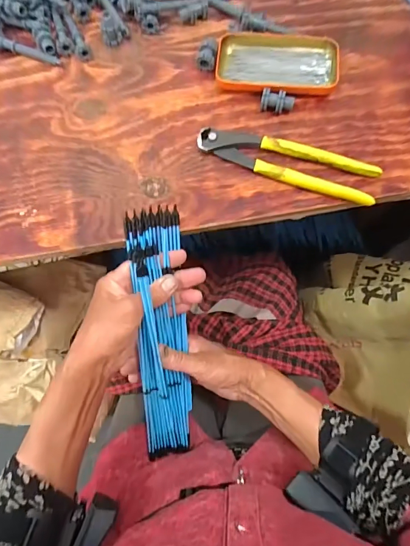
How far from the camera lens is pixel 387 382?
0.768 metres

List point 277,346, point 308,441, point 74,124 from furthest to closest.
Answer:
point 277,346 > point 74,124 > point 308,441

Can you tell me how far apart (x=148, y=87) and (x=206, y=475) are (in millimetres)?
468

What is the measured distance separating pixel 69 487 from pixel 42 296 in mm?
503

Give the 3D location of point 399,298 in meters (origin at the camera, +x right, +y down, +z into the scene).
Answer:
(0.332, 0.044, 0.635)

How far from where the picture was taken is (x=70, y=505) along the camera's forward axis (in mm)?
344

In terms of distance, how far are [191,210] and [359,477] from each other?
12.30 inches

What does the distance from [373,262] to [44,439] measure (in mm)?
764

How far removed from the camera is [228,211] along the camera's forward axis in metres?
0.418

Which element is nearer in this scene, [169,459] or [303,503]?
[303,503]

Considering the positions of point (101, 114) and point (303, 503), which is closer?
point (303, 503)

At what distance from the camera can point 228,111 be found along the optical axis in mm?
454

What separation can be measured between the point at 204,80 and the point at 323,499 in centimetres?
49.3

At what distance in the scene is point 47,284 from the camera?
774mm

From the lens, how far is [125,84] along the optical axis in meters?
0.476

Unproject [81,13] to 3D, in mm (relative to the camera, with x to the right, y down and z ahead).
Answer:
(-168, -353, 506)

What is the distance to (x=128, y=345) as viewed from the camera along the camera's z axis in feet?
1.230

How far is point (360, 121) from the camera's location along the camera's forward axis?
0.450 m

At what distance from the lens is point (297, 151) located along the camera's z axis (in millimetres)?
419

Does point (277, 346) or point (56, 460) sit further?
point (277, 346)

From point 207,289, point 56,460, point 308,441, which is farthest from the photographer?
point 207,289

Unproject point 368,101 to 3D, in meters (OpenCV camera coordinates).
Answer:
(0.200, -0.210, 0.457)

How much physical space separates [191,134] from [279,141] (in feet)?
0.345
